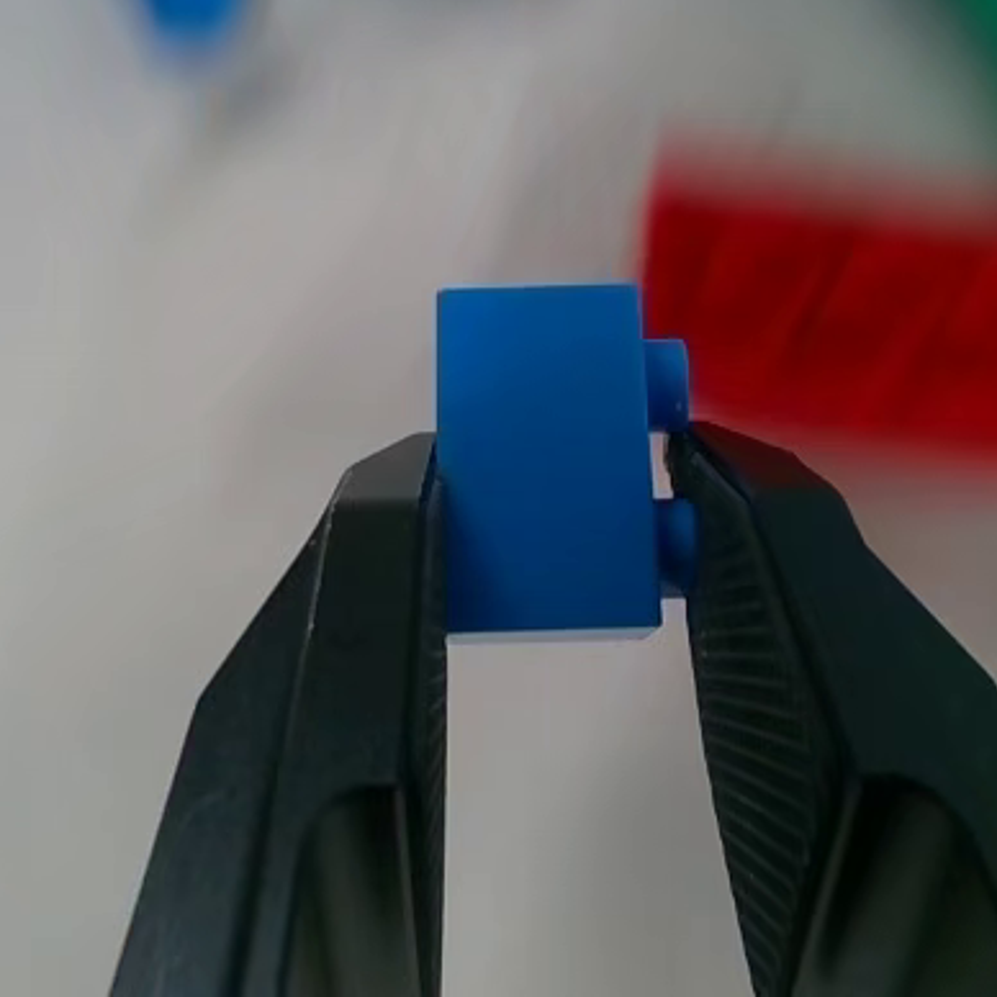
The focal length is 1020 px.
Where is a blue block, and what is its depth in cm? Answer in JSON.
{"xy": [540, 458], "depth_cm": 9.0}
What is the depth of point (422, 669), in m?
0.065
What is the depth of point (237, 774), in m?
0.061
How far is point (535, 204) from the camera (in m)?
0.160
